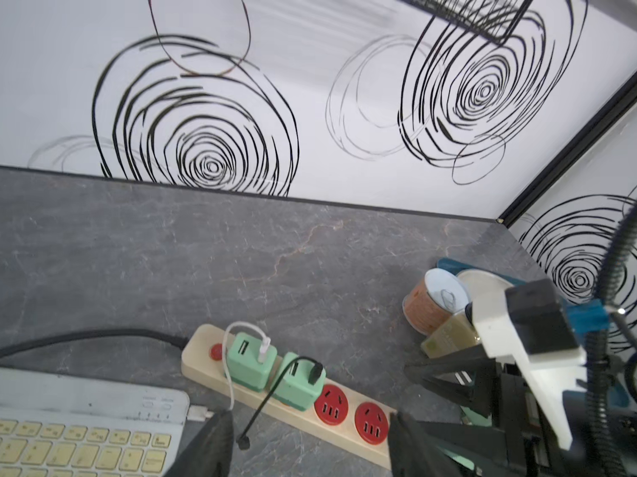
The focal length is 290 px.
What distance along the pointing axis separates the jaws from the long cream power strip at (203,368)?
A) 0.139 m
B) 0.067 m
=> A
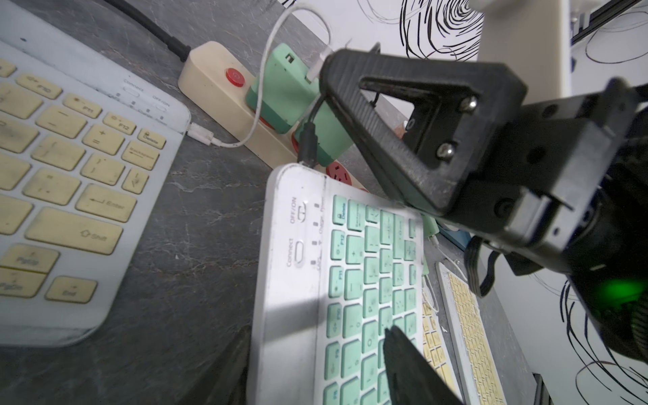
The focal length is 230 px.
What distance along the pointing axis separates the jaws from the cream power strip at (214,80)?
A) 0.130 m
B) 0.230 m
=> A
